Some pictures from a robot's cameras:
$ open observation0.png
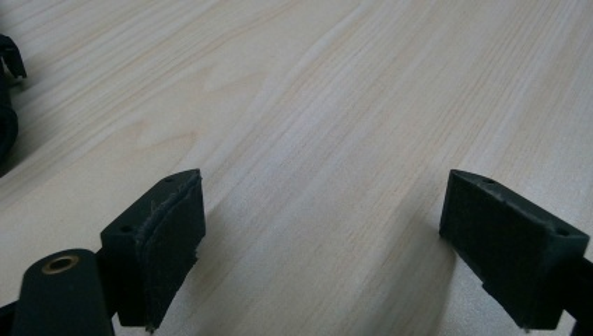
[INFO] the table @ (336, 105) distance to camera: 5.0 inches
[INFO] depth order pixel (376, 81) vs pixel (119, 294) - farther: pixel (376, 81)
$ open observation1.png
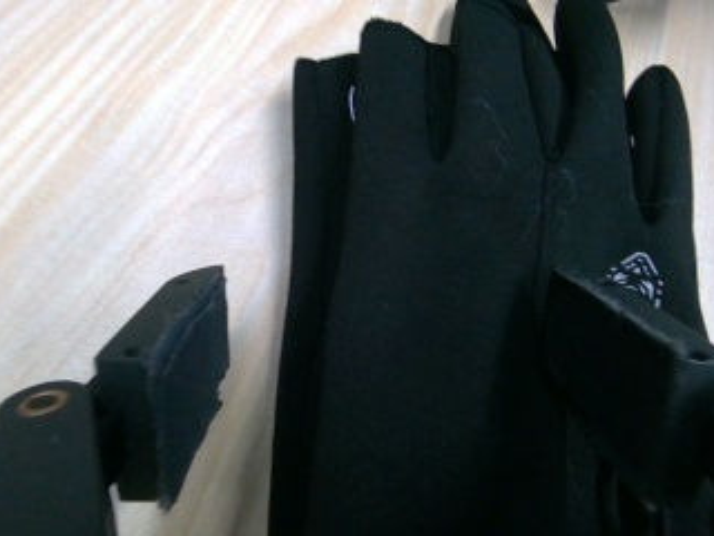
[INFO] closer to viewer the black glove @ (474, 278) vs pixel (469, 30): the black glove @ (474, 278)
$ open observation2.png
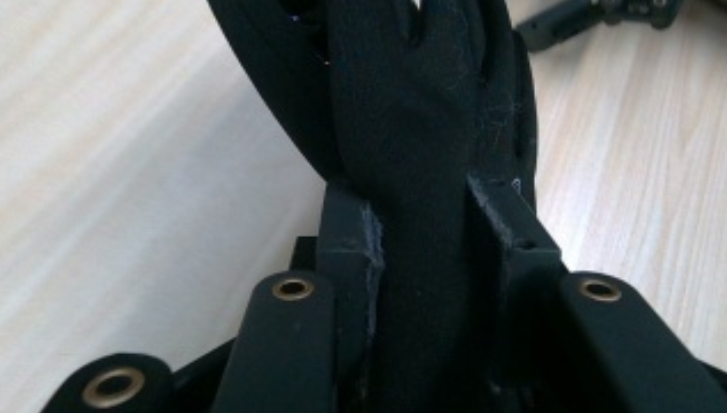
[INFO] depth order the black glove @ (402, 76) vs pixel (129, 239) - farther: pixel (129, 239)
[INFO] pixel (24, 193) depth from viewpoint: 7.6 inches
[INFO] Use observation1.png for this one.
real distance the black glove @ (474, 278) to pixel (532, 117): 2.4 inches
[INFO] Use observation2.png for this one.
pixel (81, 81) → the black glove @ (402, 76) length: 7.0 inches
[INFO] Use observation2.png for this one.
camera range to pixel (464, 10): 5.1 inches
